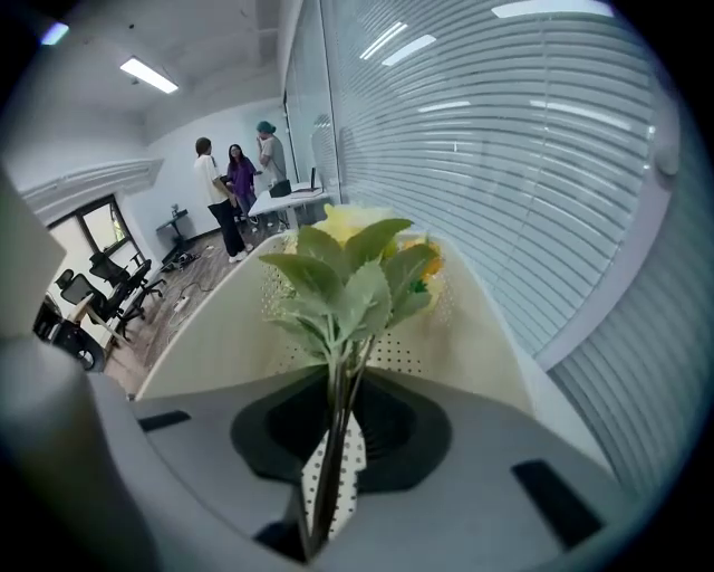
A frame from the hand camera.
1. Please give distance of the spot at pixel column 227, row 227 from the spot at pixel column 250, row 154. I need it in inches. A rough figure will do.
74
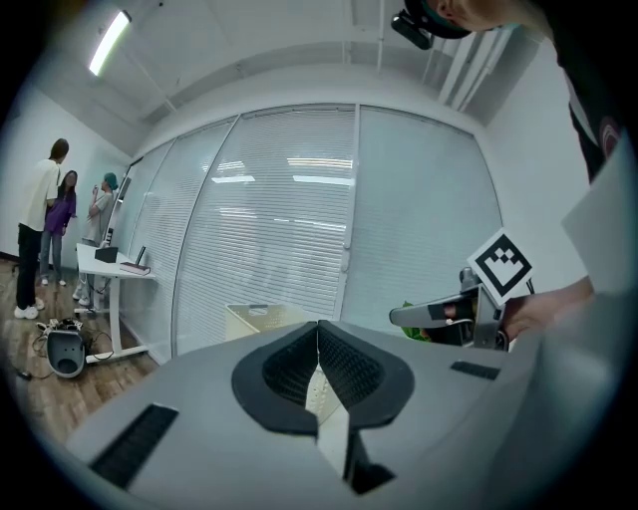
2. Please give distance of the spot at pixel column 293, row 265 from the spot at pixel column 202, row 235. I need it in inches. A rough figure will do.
26
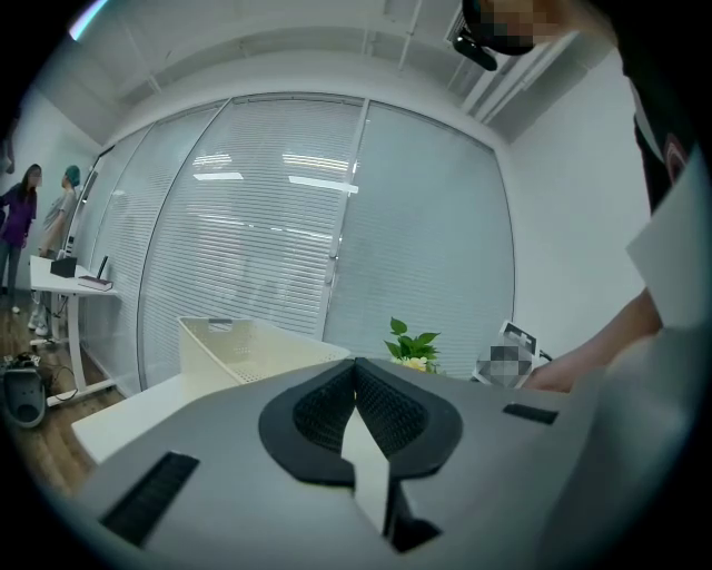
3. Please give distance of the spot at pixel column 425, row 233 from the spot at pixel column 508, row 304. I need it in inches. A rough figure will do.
27
